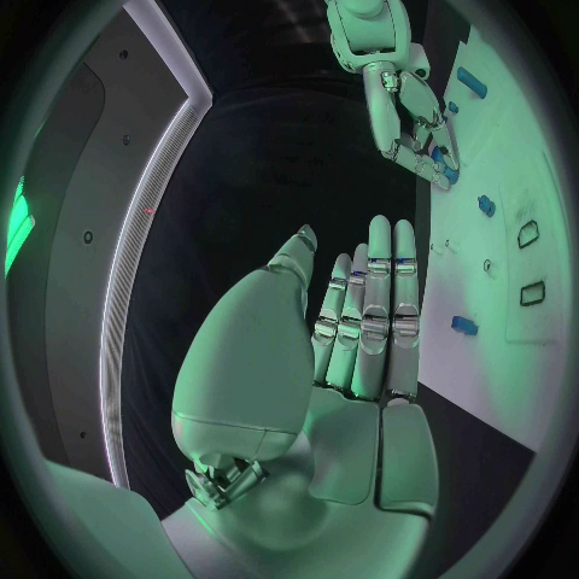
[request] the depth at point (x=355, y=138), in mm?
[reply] 614 millimeters
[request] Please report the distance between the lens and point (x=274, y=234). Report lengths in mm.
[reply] 644 millimeters
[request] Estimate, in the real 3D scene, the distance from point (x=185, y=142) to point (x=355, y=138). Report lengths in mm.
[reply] 1232 millimeters
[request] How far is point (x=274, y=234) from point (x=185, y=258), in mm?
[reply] 496 millimeters
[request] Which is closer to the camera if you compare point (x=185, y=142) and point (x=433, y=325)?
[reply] point (x=433, y=325)
